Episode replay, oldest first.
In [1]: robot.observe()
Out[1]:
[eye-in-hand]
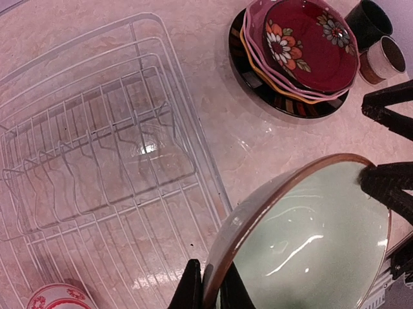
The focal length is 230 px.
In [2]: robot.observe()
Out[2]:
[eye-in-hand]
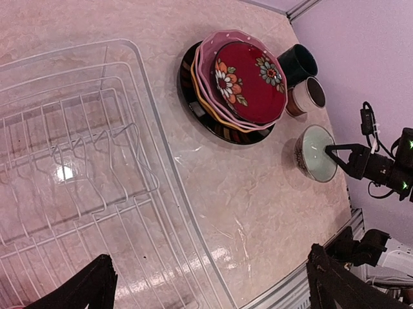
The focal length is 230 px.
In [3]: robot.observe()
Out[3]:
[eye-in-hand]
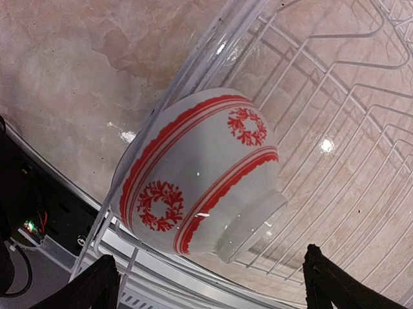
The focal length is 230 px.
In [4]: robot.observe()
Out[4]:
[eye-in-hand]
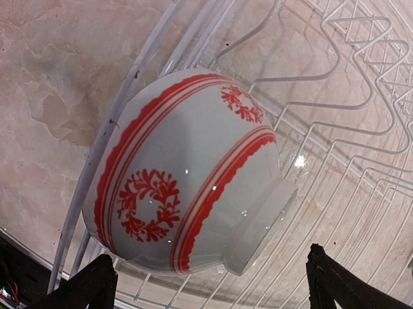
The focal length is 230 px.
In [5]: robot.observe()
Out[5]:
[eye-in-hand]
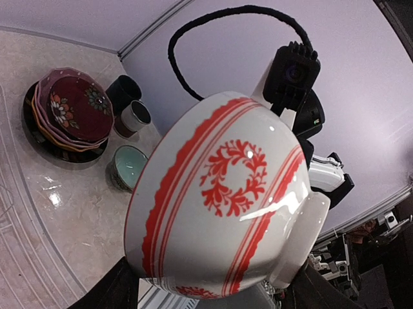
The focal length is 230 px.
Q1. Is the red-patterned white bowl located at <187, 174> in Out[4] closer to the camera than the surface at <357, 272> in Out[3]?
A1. Yes.

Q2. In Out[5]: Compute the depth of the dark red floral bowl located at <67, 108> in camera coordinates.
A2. 39.2 centimetres.

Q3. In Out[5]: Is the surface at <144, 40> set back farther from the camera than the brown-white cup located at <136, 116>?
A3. Yes.

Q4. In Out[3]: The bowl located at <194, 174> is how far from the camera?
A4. 9.5 centimetres.

